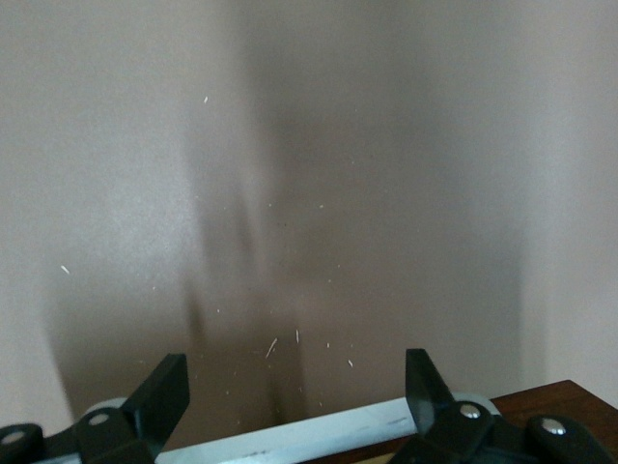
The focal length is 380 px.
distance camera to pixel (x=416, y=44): 26.2 cm.
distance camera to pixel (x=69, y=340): 25.5 cm.
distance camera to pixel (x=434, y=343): 30.8 cm.
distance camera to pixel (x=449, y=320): 30.7 cm.
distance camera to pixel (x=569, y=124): 29.4 cm.
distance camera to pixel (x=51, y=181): 23.6 cm.
